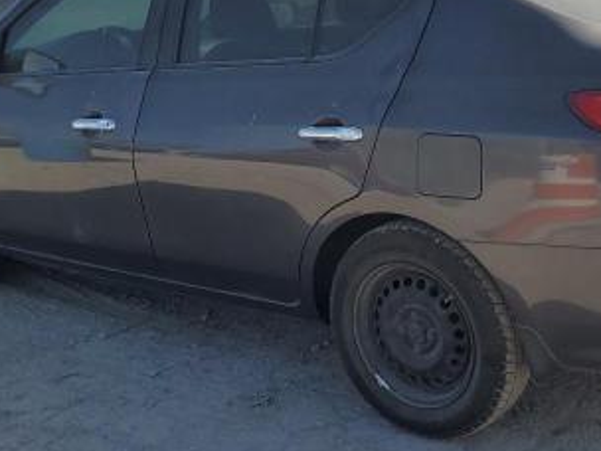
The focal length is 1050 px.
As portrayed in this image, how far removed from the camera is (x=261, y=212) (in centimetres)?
362

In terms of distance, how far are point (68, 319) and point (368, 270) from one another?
1.93 meters

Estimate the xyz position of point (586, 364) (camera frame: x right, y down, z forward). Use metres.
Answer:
(0.81, 0.40, 2.96)

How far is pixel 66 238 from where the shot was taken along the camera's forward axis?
4.47 meters

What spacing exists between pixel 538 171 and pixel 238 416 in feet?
4.89

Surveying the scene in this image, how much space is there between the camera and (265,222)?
11.9 feet

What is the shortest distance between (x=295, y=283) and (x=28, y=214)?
153 centimetres

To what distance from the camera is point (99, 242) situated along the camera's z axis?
4313 millimetres

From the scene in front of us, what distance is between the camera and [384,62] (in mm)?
3235

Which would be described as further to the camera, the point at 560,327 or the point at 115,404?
the point at 115,404

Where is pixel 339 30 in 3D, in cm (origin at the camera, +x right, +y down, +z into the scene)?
(13, -64, 341)

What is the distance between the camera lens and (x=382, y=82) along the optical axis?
3.22m

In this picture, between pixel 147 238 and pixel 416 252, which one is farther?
pixel 147 238

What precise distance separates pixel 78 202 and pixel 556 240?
216 cm

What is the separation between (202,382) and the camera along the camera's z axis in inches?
159

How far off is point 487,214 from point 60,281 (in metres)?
2.91

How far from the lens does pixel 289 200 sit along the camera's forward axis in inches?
138

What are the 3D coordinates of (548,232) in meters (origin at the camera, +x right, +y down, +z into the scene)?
(0.69, 0.02, 2.88)

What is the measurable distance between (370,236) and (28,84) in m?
1.95

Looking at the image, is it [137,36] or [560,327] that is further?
[137,36]

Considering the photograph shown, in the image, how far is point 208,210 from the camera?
12.4 ft
